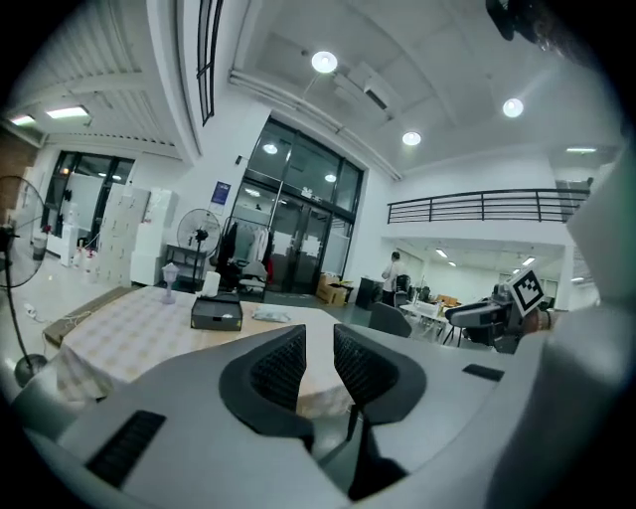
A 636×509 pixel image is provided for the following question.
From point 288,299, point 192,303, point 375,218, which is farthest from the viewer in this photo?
point 375,218

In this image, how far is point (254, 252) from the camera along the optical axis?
2922mm

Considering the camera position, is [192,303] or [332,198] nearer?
[192,303]

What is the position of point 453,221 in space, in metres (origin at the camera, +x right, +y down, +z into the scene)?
(3.847, -0.897, 3.407)

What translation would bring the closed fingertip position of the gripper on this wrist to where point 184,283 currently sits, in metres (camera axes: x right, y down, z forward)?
(-2.458, 0.518, 2.084)

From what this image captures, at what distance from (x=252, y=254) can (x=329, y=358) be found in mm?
2816

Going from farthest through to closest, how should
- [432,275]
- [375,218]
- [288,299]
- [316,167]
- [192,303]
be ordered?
1. [432,275]
2. [375,218]
3. [316,167]
4. [288,299]
5. [192,303]

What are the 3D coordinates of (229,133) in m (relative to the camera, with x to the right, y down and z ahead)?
(-1.993, -2.656, 2.551)

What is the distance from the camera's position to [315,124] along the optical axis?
354.3 centimetres

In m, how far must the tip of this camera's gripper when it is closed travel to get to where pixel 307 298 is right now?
4.039

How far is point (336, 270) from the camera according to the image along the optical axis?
483.9 cm

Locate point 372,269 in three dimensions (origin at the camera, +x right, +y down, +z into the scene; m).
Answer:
(1.910, 0.617, 5.183)

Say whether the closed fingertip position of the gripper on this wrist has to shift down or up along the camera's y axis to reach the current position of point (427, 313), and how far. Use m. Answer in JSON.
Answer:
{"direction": "down", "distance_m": 0.687}

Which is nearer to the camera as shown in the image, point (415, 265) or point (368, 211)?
point (368, 211)

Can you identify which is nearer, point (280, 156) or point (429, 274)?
point (280, 156)

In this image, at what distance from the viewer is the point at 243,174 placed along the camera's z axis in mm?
2889

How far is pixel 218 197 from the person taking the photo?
265.1cm

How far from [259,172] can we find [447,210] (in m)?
5.348

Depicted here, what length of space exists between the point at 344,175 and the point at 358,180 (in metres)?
0.632

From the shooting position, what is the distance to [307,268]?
4.254 meters

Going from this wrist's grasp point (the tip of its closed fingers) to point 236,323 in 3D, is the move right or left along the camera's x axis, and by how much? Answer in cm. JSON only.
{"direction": "left", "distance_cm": 34.4}

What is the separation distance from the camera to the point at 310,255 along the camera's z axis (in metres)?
4.271

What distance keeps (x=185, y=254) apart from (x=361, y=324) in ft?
12.201

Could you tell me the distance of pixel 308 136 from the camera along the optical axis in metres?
3.852

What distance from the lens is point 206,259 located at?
264.7 centimetres

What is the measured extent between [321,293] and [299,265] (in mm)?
982

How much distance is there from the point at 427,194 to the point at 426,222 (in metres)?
1.011
